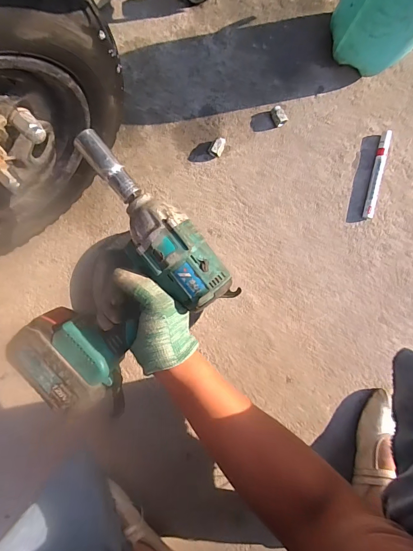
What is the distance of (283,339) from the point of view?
0.560 meters

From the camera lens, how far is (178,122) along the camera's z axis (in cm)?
54.6

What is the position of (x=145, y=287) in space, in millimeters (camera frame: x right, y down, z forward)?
(-59, 12, 326)

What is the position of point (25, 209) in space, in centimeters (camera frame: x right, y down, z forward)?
(-22.9, -8.4, 42.7)

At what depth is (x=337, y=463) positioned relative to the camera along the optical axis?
1.789 ft

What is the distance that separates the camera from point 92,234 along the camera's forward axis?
1.788 ft

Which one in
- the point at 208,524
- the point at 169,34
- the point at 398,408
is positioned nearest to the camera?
the point at 398,408

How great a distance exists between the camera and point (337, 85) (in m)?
0.550

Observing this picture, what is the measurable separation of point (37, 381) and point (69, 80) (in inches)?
12.07

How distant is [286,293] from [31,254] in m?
0.421

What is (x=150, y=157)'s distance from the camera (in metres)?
0.546

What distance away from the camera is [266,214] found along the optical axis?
1.818 feet

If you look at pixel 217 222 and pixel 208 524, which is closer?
pixel 217 222

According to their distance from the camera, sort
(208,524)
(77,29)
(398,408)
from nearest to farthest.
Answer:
(77,29) < (398,408) < (208,524)

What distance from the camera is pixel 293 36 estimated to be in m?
0.545

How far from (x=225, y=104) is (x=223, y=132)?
45mm

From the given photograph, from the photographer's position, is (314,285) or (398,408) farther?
(314,285)

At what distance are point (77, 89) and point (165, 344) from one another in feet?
0.871

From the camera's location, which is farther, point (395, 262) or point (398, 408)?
point (395, 262)

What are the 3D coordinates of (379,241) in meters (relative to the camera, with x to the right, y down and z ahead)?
(0.290, -0.058, 0.565)

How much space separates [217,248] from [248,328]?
0.460 feet

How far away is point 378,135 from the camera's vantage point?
1.804ft

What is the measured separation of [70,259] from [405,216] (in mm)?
557
